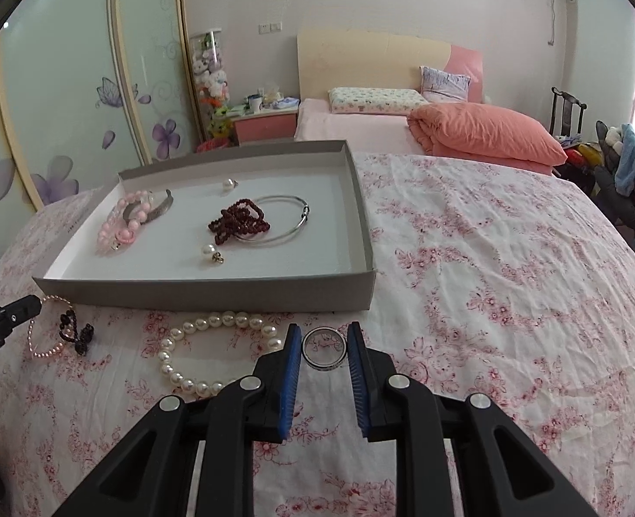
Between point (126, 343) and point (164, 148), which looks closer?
point (126, 343)

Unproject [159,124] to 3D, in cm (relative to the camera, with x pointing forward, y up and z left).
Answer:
(139.8, 88.7, 105.2)

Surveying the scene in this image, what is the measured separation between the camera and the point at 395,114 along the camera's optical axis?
148.3 centimetres

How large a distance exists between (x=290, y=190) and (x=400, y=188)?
0.116m

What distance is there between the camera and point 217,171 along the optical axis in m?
0.307

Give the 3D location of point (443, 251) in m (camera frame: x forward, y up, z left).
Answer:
(0.199, 0.006, -0.101)

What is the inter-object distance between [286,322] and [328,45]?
2124 millimetres

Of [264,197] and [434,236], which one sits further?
[264,197]

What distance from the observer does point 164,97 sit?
138.7 centimetres

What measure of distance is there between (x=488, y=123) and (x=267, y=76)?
5.508ft

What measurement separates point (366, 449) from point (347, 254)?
0.134 meters

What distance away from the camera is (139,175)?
30.8cm

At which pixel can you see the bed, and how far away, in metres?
(498,263), 0.185 metres

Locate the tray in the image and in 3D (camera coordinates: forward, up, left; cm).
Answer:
(202,290), at (14.7, -1.8, 6.7)

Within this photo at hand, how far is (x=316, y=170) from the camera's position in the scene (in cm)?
30.1

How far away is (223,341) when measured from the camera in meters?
0.153

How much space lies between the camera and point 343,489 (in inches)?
3.55

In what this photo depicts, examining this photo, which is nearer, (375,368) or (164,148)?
(375,368)

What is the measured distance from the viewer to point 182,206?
268 mm
